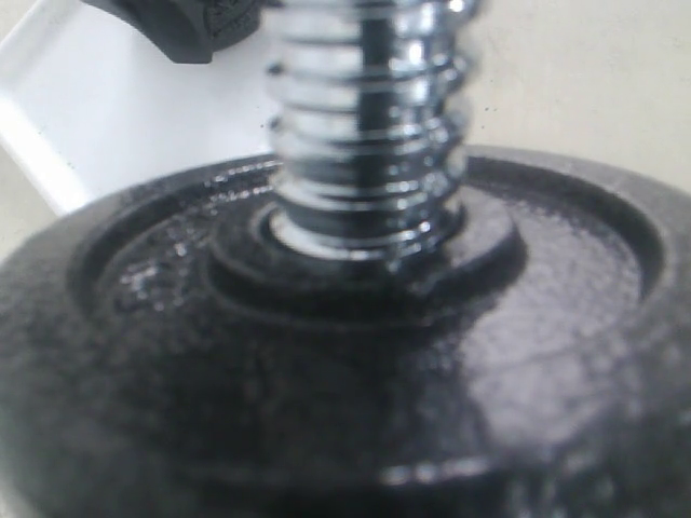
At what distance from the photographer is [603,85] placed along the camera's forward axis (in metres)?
0.25

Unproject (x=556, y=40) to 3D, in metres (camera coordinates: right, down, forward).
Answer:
(0.103, -0.094, 0.259)

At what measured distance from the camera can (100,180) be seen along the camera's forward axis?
1.030 ft

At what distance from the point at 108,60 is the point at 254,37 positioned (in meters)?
0.10

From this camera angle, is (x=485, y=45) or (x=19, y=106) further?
(x=19, y=106)

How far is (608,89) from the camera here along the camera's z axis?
247 mm

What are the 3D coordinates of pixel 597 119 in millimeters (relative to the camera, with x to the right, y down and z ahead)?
(116, -53, 245)

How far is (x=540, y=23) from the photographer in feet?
0.86

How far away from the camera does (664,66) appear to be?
24.3 cm

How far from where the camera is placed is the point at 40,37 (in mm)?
353

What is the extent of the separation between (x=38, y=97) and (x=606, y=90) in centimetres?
32.9

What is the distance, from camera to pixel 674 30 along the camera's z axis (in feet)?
0.80

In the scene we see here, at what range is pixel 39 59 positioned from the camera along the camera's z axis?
349mm

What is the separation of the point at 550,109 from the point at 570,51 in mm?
31

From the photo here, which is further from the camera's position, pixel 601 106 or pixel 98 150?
pixel 98 150

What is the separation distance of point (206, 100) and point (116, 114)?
0.06m

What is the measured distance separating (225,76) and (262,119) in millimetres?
38

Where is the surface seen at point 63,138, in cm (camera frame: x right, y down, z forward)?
(-17.2, -5.9, 32.8)

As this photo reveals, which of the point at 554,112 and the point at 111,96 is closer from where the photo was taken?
the point at 554,112

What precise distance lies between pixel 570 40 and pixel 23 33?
0.34 m

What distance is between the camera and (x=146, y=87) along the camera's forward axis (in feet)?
1.05
